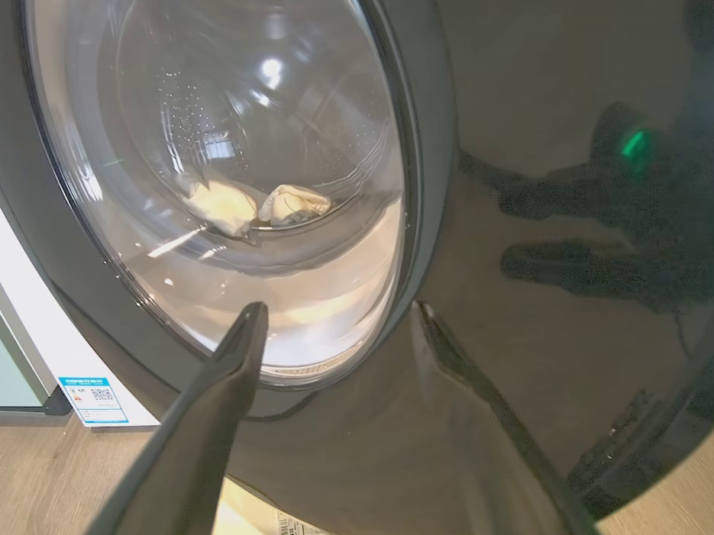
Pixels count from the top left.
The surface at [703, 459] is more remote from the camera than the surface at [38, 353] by 5.9 inches.
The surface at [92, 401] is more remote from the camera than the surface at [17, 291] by 4.6 inches.
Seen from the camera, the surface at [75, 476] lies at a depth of 20.5 inches.
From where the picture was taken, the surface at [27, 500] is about 19.1 inches away.
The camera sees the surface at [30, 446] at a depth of 21.8 inches.
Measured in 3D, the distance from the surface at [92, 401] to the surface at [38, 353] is 4.3 inches.
